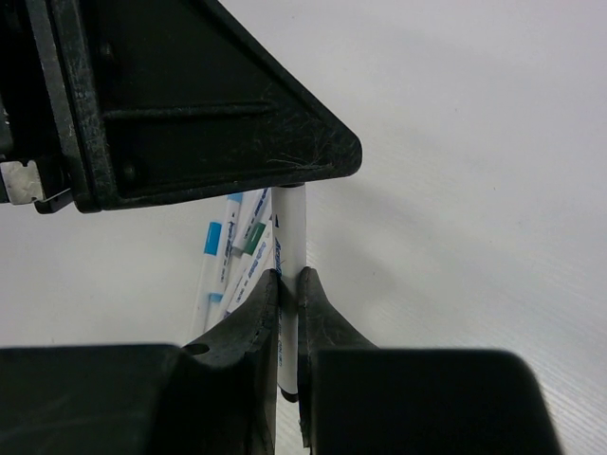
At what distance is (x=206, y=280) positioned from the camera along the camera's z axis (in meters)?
0.326

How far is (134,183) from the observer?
0.093 metres

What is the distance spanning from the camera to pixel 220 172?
0.106 metres

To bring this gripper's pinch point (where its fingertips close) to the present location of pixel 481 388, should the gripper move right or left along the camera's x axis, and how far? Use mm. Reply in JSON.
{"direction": "right", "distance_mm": 20}

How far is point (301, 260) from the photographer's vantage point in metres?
0.137

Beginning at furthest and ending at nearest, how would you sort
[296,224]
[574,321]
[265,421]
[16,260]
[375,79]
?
[16,260] > [375,79] > [574,321] > [296,224] > [265,421]

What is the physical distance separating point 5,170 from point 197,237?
10.62 inches

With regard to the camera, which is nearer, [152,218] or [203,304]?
[203,304]

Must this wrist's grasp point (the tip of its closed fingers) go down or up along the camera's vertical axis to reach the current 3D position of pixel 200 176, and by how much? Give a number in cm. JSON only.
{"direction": "up", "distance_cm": 3.4}

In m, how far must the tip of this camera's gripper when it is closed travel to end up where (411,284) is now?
0.171

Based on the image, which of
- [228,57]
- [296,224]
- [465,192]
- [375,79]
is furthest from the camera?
[375,79]

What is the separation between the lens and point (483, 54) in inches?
13.33

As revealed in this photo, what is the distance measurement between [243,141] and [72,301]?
339 mm

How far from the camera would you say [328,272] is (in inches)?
12.26

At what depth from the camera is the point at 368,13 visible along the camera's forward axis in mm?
381

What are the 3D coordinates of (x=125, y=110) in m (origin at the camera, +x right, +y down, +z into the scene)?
(-0.043, -0.029, 0.089)

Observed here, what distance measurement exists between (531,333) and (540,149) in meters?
0.147

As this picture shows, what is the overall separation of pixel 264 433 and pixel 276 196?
7.9cm

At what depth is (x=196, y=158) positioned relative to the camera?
10.1 centimetres

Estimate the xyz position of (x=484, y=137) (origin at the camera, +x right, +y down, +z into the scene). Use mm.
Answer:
(152, -78, 316)

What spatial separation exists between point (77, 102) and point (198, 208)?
0.281m

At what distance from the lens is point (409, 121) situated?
33.5 centimetres

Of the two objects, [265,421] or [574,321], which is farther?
[574,321]

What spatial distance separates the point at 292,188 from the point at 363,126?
0.781ft

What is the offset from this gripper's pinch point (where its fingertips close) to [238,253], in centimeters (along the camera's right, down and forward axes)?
(-5.3, 0.1, 18.1)

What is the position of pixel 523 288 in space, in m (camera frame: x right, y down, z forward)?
(0.161, 0.043, 0.275)

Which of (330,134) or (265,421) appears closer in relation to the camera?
(265,421)
